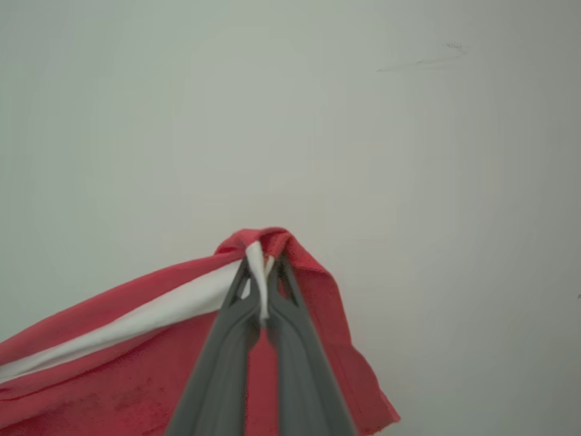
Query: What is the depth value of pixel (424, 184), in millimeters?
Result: Its depth is about 376 millimeters.
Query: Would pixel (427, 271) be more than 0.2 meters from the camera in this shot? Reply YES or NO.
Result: YES
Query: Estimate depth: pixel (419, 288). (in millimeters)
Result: Around 372 millimeters.
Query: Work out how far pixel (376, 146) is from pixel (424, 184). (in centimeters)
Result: roughly 7 centimeters
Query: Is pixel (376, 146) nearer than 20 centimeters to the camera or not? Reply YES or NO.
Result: NO
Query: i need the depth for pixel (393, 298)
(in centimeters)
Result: About 38 centimeters from the camera.
